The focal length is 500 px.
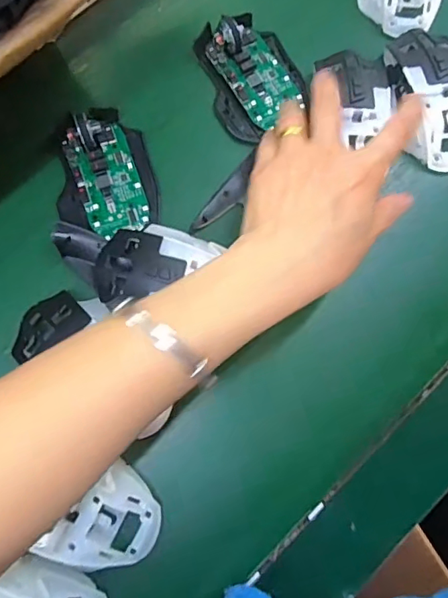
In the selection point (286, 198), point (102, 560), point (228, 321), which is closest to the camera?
point (228, 321)

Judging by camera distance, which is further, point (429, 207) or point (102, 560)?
point (429, 207)

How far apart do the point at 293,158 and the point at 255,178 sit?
0.025m

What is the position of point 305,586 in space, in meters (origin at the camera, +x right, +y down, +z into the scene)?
(0.053, 0.186, 0.350)

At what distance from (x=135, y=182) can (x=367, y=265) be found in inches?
7.37

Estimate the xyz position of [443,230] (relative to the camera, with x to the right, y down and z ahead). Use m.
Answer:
(0.169, -0.054, 0.385)

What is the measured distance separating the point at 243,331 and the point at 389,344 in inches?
6.82

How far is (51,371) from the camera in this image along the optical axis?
0.231m

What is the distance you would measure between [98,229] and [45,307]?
6.7 centimetres

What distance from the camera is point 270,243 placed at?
26.3 centimetres

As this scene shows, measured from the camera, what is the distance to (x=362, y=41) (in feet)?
1.303

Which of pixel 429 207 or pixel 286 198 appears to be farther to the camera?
pixel 429 207

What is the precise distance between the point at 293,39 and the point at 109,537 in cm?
39.6

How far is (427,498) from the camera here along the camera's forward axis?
1.159ft

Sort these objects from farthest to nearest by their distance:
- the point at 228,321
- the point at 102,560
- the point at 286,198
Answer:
the point at 102,560 > the point at 286,198 > the point at 228,321

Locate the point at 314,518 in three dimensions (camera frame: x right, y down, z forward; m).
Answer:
(0.060, 0.144, 0.353)

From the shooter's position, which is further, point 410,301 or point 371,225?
point 410,301

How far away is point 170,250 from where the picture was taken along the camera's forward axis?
1.110 feet

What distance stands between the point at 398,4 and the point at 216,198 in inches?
8.60

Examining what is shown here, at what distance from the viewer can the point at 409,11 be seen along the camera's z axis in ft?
1.290

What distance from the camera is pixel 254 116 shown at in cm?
38.1

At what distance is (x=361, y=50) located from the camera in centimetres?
39.6

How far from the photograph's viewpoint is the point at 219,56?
0.381 meters
